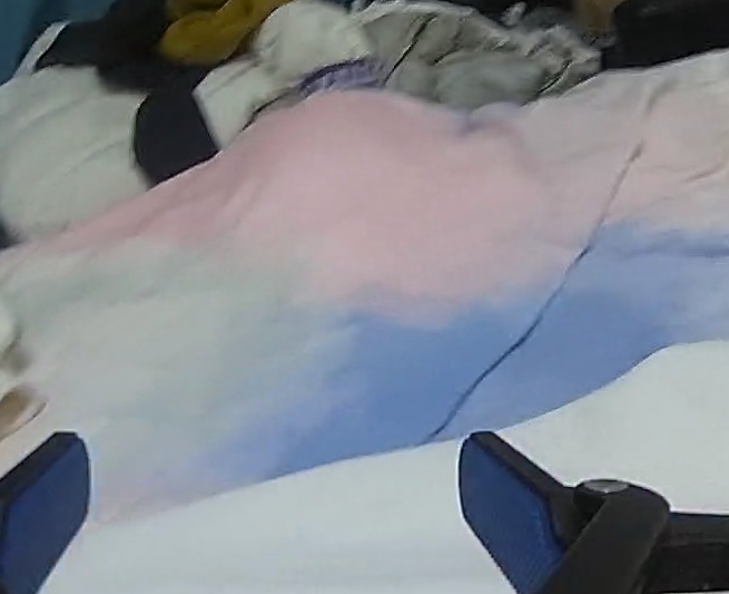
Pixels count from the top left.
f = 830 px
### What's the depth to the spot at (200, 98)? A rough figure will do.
43 inches.

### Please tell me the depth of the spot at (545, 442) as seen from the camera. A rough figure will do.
12 inches.

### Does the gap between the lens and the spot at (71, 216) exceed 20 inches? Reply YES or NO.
YES.

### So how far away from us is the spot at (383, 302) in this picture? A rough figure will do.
16 inches.

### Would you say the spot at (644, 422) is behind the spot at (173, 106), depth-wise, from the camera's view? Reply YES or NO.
NO.

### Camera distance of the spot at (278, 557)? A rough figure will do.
10 inches.

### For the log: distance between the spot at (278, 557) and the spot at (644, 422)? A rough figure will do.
6 inches.

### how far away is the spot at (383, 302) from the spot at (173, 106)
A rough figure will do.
30 inches.

